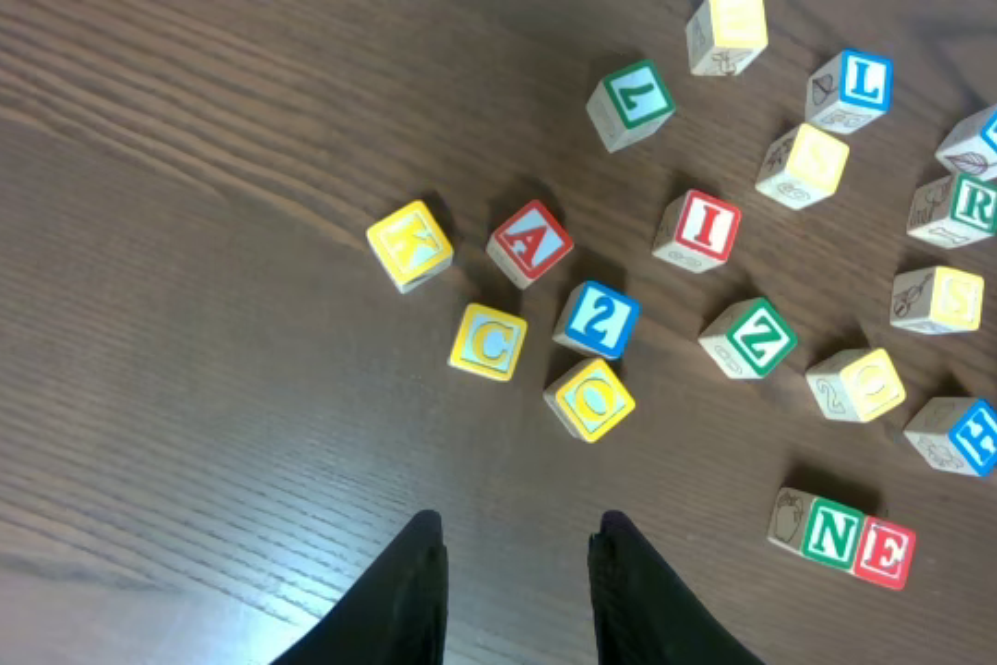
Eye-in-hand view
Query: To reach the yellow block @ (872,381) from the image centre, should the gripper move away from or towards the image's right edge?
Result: towards
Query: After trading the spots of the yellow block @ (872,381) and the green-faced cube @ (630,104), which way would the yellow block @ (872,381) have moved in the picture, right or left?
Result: left
